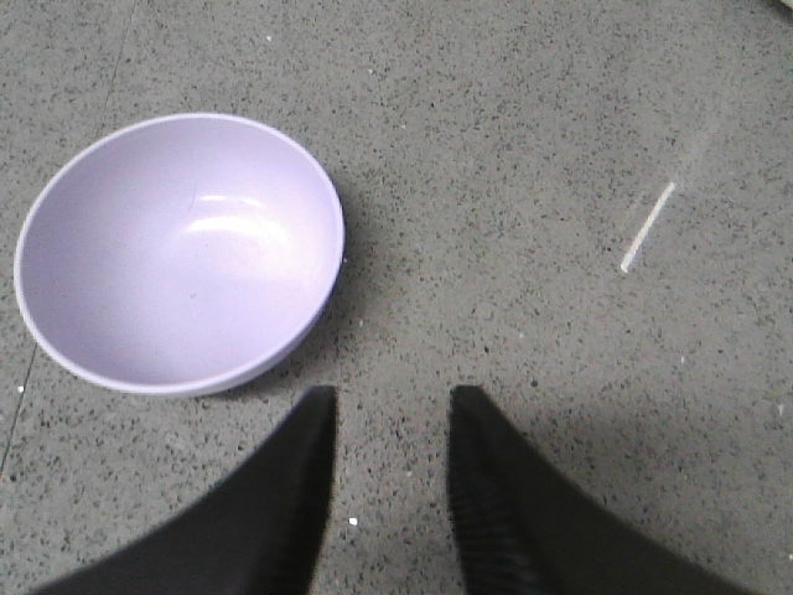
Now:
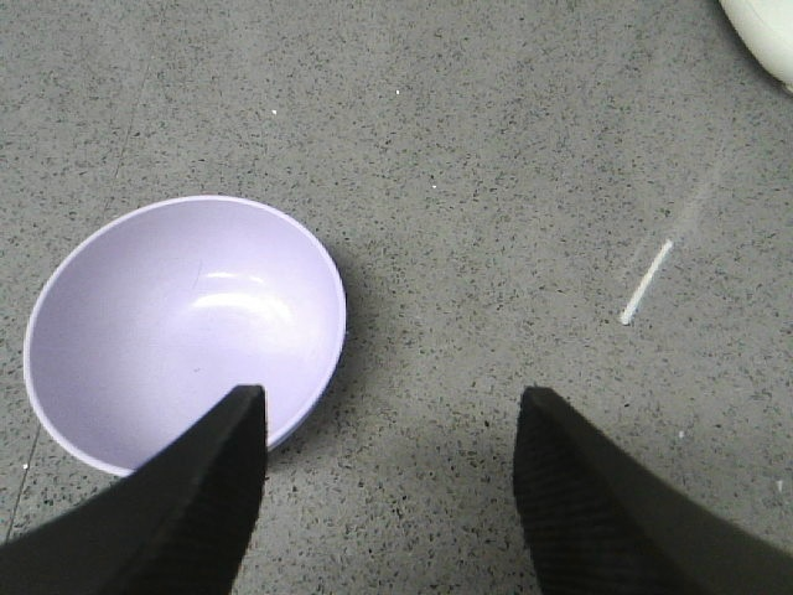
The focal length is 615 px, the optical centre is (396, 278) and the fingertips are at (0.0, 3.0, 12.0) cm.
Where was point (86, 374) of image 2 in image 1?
[80, 296]
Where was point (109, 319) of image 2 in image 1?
[102, 241]
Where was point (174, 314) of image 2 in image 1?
[168, 237]
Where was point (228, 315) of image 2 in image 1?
[225, 240]
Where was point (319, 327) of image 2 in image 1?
[317, 254]
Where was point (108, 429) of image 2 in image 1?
[104, 349]
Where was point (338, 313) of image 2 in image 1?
[336, 240]
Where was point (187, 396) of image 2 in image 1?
[185, 321]
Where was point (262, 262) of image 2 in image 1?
[259, 185]
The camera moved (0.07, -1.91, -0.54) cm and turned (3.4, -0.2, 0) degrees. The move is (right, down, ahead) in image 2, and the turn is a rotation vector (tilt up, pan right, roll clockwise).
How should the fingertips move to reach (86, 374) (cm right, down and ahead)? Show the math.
Match in image 1: (80, 296)
Lens distortion: small
With the camera's turn undone = (80, 296) rotated by (-3.4, 0.2, 0) degrees = (82, 333)
Shift in y = 333 - 374 = -41 px
Pixels from centre = 333 - 278 = 55 px
Depth = (focal length * move down - pixels from centre * move ahead) / shift = (615 * (-1.91) - 55 * (-0.54)) / (-41) = (-1174.65 - (-29.7)) / (-41) = -1144.95 / (-41) = 27.9 cm
Right of the camera = (x - centre x) * depth / focal length = (86 - 396) * 27.9 / 615 = -14.1 cm
Down from the camera = (y - centre y) * depth / focal length = (374 - 278) * 27.9 / 615 = 4.4 cm
From the fingertips = (right, down, depth) - fingertips = (-14.1, 4.4, 27.9) - (0.0, 3.0, 12.0) = (-14.1, 1.4, 15.9) cm
Between the fingers? no
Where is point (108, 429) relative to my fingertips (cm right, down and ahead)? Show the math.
Match in image 1: (104, 349)
Lens distortion: small
With the camera's turn undone = (104, 349) rotated by (-3.4, 0.2, 0) degrees = (104, 386)
Shift in y = 386 - 429 = -43 px
Pixels from centre = 386 - 278 = 108 px
Depth = (focal length * move down - pixels from centre * move ahead) / shift = (615 * (-1.91) - 108 * (-0.54)) / (-43) = (-1174.65 - (-58.32)) / (-43) = -1116.33 / (-43) = 26.0 cm
Right of the camera = (x - centre x) * depth / focal length = (108 - 396) * 26.0 / 615 = -12.2 cm
Down from the camera = (y - centre y) * depth / focal length = (429 - 278) * 26.0 / 615 = 6.4 cm
From the fingertips = (right, down, depth) - fingertips = (-12.2, 6.4, 26.0) - (0.0, 3.0, 12.0) = (-12.2, 3.4, 14.0) cm
Between the fingers? no
